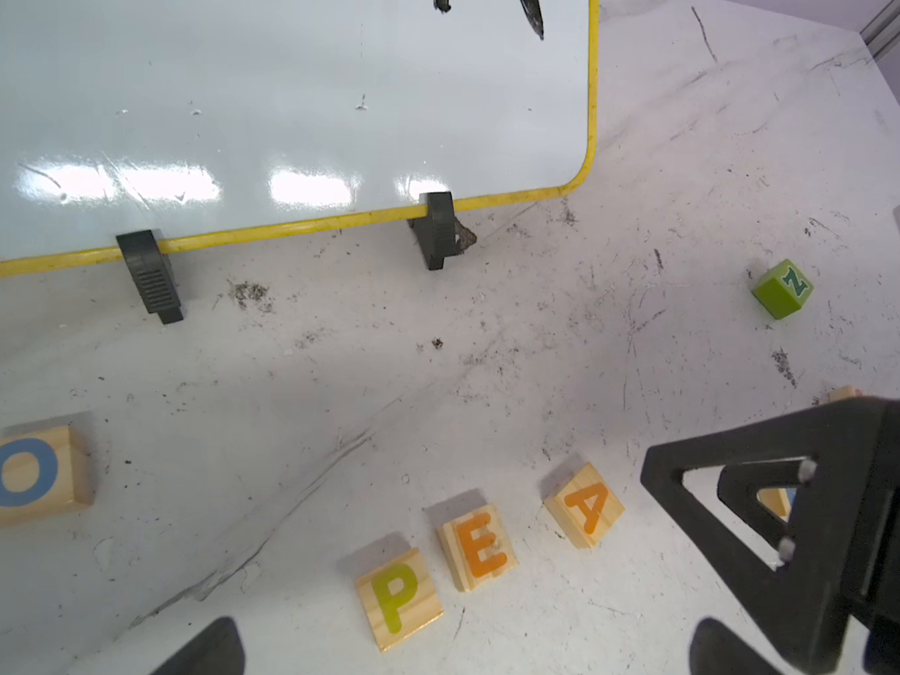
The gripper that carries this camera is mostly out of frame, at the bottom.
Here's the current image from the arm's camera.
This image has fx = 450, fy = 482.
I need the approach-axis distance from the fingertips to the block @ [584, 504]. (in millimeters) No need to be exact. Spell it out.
One hundred twenty millimetres
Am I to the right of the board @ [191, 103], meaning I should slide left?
Yes
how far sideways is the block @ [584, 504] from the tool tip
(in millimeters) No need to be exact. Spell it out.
Right: fifty-eight millimetres
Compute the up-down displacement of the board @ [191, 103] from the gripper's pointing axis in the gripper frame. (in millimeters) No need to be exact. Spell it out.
Up: one hundred five millimetres
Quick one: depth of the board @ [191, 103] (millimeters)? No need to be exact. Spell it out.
One hundred eighty-eight millimetres
